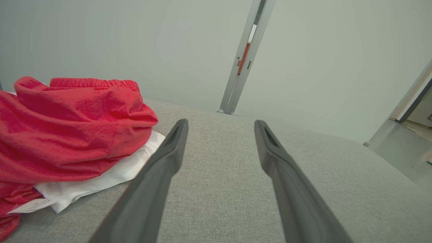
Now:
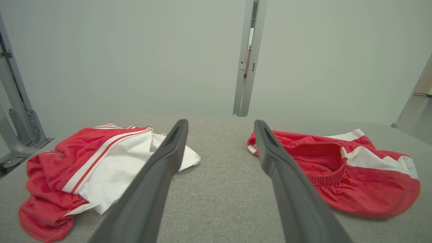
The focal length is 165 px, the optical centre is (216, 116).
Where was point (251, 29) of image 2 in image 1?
[254, 25]
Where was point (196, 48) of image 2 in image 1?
[193, 33]
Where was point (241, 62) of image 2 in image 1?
[237, 57]
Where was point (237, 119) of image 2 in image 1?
[225, 117]
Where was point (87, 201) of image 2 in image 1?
[42, 196]
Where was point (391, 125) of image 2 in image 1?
[363, 144]
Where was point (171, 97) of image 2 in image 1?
[157, 80]
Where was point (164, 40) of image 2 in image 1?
[160, 17]
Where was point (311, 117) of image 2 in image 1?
[294, 125]
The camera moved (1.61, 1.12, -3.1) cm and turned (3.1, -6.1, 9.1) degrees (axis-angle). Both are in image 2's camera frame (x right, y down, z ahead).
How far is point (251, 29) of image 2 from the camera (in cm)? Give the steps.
Same point in image 1: (254, 25)
Lens distortion: small
With the camera's turn undone = (254, 25) rotated by (-3.1, 6.1, -9.1) degrees = (257, 28)
Parallax in x = 257 - 251 = 6 px, too small to triangulate
Depth by eye ≈ 69.3 cm
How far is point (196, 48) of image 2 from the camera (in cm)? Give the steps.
Same point in image 1: (193, 33)
Lens distortion: small
With the camera's turn undone = (193, 33) rotated by (-3.1, 6.1, -9.1) degrees = (199, 48)
Parallax in x = 199 - 196 = 3 px, too small to triangulate
Depth by eye ≈ 70.3 cm
